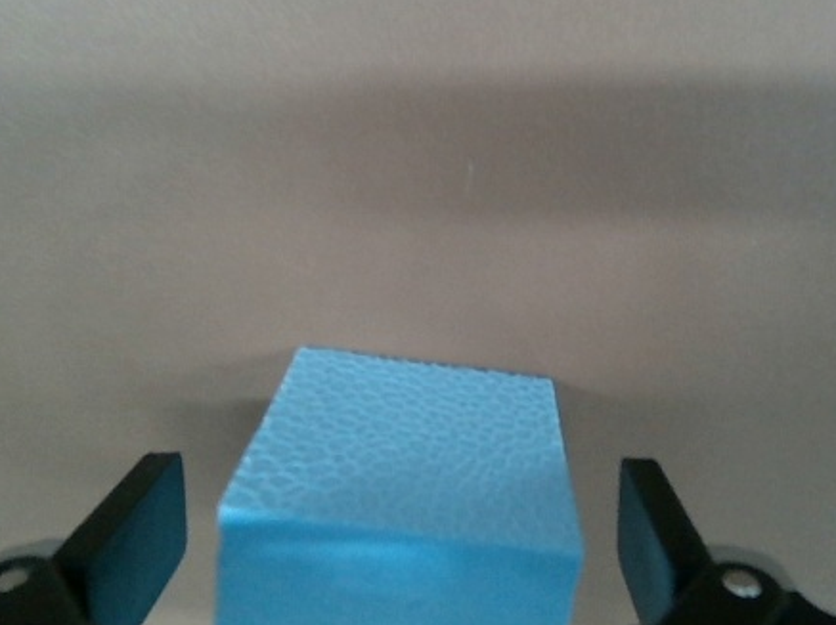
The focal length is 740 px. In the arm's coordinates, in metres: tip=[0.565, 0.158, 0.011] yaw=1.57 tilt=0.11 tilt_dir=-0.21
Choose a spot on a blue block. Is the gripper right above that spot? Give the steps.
Blue block: pixel (395, 499)
Where the gripper would land: (409, 474)
Offset right in the picture ≈ 0.000 m
Offset up in the picture ≈ 0.016 m (as if seen from straight overhead; perspective puts the point's pixel below the landing spot)
Picture right, in the arm's axes = (cos(yaw), sin(yaw)) = (cos(1.57), sin(1.57)) = (0.001, 1.000)
Picture up, in the arm's axes = (-sin(yaw), cos(yaw)) = (-1.000, 0.001)
Move = offset right × picture right + offset up × picture up = 0.000 × (0.001, 1.000) + 0.016 × (-1.000, 0.001) = (-0.016, 0.000) m
Target = tip + move = (0.565, 0.158) + (-0.016, 0.000) = (0.549, 0.158) m
Distance to move = √((-0.016)² + 0.000²) = 0.016 m
Lined up (within 0.02 m)? 0.016 < 0.02, so yes
